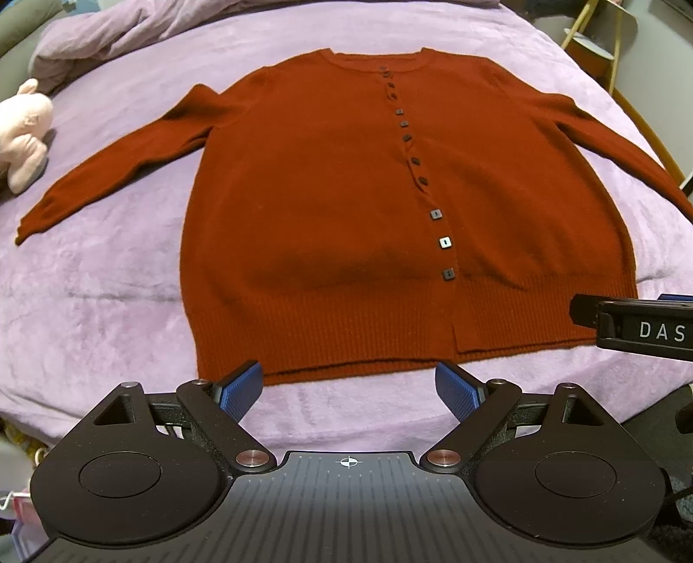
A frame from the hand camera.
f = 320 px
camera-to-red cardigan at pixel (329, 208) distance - 29.2 cm
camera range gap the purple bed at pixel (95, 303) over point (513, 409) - 19.1 cm
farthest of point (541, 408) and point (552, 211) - point (552, 211)
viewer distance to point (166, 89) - 45.4 cm
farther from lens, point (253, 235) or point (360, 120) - point (360, 120)
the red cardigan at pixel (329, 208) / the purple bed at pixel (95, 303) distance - 27.0 cm
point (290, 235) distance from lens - 28.0 cm
